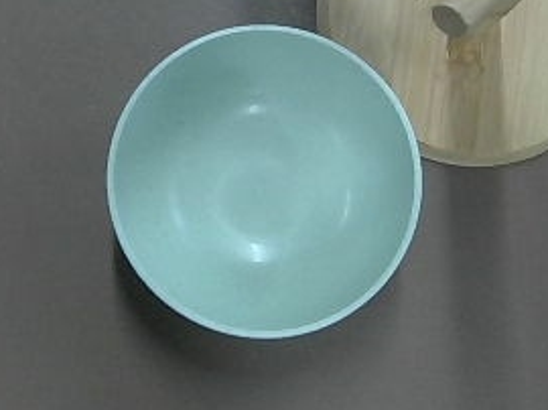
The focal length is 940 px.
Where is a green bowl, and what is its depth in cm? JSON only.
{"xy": [266, 167], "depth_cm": 45.0}
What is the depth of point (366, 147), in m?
0.428
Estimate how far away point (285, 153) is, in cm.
44.9
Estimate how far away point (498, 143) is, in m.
0.450
